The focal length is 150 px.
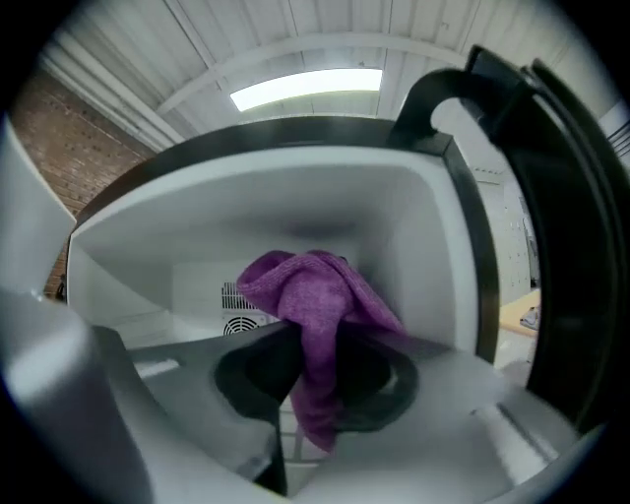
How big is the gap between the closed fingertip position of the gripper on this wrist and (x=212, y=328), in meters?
0.236

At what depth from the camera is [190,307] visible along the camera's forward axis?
0.220 meters

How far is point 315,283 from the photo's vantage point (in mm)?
90

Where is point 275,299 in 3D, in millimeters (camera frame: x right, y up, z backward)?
(-30, -35, -98)

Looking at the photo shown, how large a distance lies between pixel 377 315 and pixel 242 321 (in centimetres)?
22.4

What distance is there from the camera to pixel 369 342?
0.218ft

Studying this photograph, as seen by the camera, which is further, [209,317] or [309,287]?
[209,317]

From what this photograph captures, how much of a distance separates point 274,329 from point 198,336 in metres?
0.270

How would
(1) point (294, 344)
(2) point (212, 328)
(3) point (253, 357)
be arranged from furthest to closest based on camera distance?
1. (2) point (212, 328)
2. (1) point (294, 344)
3. (3) point (253, 357)

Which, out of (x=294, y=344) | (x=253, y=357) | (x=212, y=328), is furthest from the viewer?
(x=212, y=328)

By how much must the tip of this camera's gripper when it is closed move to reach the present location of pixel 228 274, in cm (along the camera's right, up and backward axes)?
(-14.8, 1.0, -12.8)

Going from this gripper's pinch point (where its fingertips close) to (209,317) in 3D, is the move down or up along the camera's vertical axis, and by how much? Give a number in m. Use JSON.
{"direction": "down", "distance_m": 0.072}

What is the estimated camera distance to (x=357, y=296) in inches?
3.60

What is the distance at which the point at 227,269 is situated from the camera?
9.29 inches

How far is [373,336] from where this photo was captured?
7.2cm

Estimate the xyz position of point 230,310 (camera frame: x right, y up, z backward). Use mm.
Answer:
(-151, -106, -225)

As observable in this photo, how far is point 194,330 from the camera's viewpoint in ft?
0.697

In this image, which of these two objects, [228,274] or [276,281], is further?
[228,274]

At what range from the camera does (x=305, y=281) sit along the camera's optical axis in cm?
9.2

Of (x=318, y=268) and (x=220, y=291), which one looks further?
(x=220, y=291)

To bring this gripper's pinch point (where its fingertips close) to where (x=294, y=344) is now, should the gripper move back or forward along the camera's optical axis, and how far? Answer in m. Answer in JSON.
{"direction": "back", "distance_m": 0.022}

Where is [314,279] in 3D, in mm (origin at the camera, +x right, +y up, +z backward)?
(-2, -19, -92)

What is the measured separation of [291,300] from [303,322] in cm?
1.5

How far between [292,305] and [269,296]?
0.019 meters

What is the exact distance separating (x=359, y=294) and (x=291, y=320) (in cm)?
4.6

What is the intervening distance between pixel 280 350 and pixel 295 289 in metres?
0.037

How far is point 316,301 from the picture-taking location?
0.086 metres
